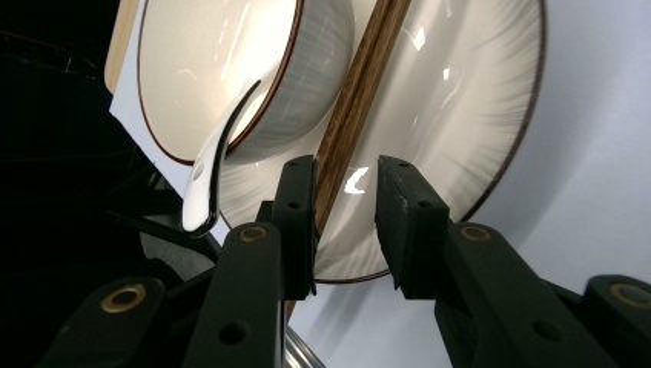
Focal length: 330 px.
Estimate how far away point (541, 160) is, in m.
0.125
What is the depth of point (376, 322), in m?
0.166
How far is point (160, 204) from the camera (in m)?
1.283
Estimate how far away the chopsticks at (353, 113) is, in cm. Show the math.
Physical size ≈ 1.4 cm
Endpoints: (335, 106), (366, 118)
Size in the image = √((366 − 335)² + (118 − 106)²) = 33 px
Distance = focal length × physical size / size in the image = 330 × 1.4 / 33 = 14.0 cm
